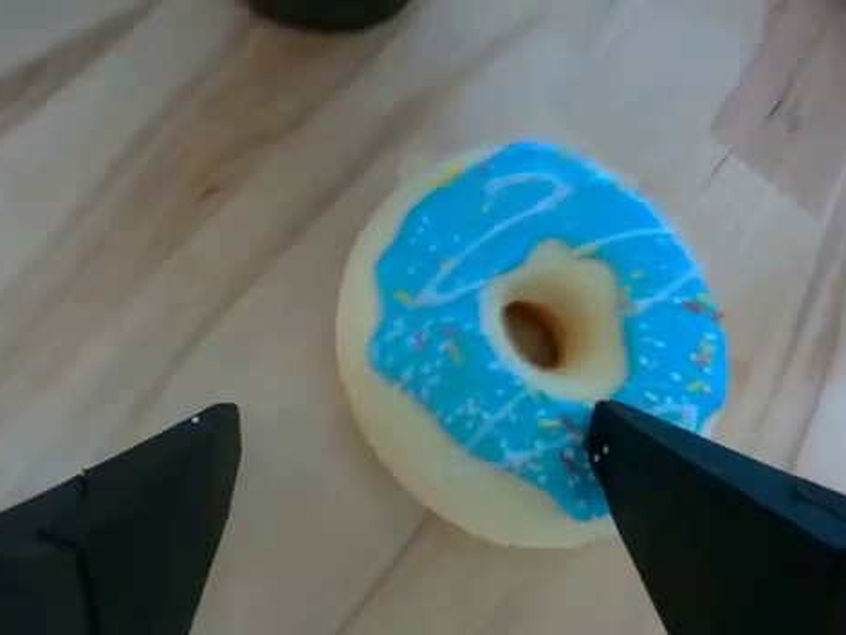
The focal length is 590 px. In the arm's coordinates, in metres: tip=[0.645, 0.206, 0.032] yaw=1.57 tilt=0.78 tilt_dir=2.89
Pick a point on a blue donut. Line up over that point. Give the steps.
Blue donut: pixel (534, 197)
Spot straight below the gripper: (422, 432)
Offset right in the picture ≈ 0.020 m
Offset up in the picture ≈ 0.044 m
Picture right, in the arm's axes = (cos(yaw), sin(yaw)) = (cos(1.57), sin(1.57)) = (0.001, 1.000)
Picture up, in the arm's axes = (-sin(yaw), cos(yaw)) = (-1.000, 0.001)
Move = offset right × picture right + offset up × picture up = 0.020 × (0.001, 1.000) + 0.044 × (-1.000, 0.001) = (-0.044, 0.020) m
Target = tip + move = (0.645, 0.206) + (-0.044, 0.020) = (0.601, 0.226) m
Distance to move = √((-0.044)² + 0.020²) = 0.048 m
Lined up already (within 0.02 m)? 0.048 ≥ 0.02, so no
